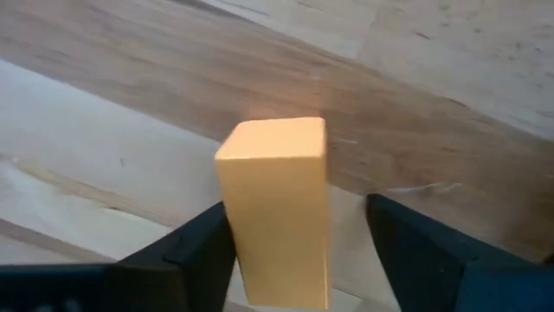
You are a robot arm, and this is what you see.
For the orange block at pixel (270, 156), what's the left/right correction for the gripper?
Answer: Left: 1.4 cm
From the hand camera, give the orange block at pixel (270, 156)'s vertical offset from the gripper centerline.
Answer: Up: 2.9 cm
